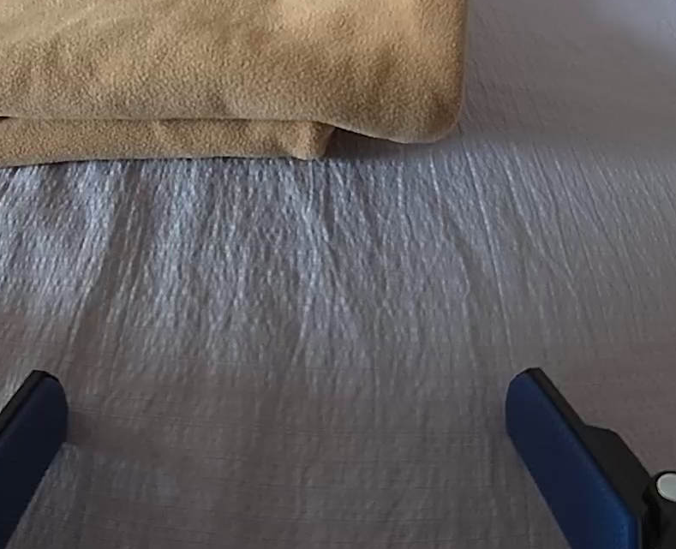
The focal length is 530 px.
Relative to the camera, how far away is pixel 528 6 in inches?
9.27

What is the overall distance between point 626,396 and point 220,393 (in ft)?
0.345

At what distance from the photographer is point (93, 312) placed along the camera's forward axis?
0.123 m

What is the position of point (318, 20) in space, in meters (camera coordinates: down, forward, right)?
(-0.069, 0.132, -0.004)

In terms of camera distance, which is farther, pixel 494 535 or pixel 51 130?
pixel 51 130

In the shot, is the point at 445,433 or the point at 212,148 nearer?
the point at 445,433

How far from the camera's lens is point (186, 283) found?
13.1cm

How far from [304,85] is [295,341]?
0.064 meters

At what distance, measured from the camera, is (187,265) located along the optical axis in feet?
0.440

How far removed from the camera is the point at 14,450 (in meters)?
0.080

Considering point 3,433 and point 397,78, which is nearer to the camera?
point 3,433

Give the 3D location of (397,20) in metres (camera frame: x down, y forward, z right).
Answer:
(-0.069, 0.133, 0.018)

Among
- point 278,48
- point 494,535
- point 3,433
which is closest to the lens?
point 3,433

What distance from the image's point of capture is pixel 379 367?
0.124 metres

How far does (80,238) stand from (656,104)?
0.237 metres

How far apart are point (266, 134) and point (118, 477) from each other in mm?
98

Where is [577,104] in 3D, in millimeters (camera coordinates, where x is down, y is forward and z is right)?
(-66, 189, 98)

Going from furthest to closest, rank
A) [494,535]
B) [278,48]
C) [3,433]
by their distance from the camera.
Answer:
[278,48]
[494,535]
[3,433]

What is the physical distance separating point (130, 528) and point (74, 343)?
48 mm

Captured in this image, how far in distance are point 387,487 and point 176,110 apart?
0.108 m

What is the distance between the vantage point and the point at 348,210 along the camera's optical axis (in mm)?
149

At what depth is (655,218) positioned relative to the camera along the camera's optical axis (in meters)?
0.160

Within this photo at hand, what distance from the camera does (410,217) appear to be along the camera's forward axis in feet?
0.489
